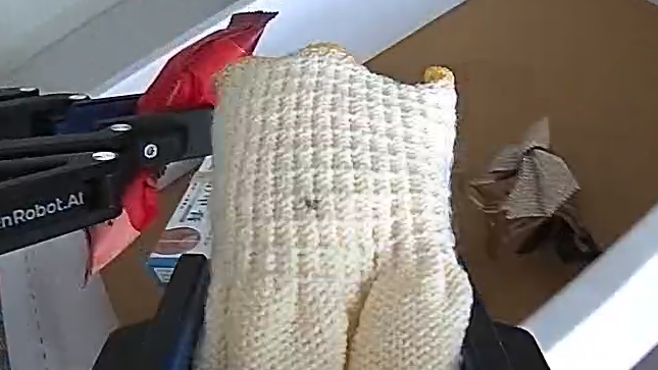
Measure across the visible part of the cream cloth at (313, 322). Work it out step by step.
True span ≈ 4.3 cm
Opposite edges: (206, 310), (462, 340)
Apparent span = √((462 − 206)² + (340 − 310)²) = 258 px
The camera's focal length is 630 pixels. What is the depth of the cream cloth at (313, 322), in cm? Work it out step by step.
Distance = focal length × true span ÷ apparent span = 630 × 4.3 ÷ 258 = 10.5 cm
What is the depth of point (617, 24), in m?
0.42
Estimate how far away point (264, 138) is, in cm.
11.2
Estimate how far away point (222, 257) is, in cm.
10.4
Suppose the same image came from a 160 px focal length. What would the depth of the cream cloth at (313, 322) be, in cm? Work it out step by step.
Distance = focal length × true span ÷ apparent span = 160 × 4.3 ÷ 258 = 2.7 cm
